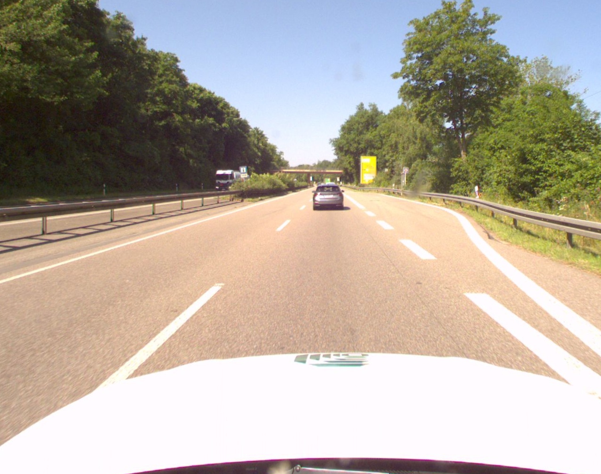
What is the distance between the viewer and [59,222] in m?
15.9

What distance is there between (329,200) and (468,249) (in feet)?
46.1

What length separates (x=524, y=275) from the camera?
7.30 metres

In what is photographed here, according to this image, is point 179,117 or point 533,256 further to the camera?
point 179,117

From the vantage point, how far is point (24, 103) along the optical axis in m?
34.0

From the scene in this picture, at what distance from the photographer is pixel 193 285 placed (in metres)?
7.10

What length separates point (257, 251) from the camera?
10.5 m

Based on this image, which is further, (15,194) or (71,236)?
(15,194)

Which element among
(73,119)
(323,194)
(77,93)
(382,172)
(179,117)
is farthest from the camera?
(382,172)

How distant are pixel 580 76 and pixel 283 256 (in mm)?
62729

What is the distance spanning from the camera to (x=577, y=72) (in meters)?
55.5

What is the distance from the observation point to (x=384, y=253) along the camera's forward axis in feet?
32.7

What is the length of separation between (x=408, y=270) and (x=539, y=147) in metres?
10.1

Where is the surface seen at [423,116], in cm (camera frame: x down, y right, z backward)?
(-817, 851, -3032)

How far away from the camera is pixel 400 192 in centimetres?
4868

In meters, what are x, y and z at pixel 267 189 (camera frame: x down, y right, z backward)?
(-5.13, -3.54, -49.24)

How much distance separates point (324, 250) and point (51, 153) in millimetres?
37467

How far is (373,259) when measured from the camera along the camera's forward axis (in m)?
9.12

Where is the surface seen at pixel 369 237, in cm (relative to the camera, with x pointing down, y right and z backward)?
(-1, 194, -1276)

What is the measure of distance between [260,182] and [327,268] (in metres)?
40.4

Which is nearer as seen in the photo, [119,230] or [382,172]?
[119,230]

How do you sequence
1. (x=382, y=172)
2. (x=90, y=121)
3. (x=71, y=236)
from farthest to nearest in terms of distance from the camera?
(x=382, y=172) → (x=90, y=121) → (x=71, y=236)

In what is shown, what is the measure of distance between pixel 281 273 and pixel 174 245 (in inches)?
187
